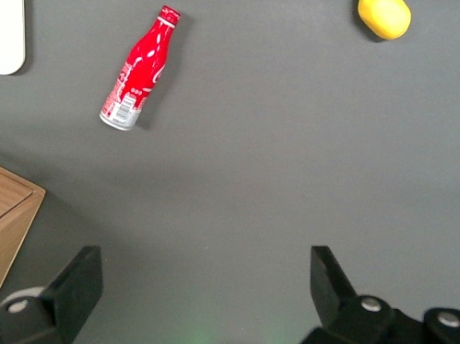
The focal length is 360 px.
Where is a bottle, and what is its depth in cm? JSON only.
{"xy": [143, 66], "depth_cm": 49.2}
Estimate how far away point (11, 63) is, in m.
0.537
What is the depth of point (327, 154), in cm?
57.3
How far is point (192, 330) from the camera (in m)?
0.654
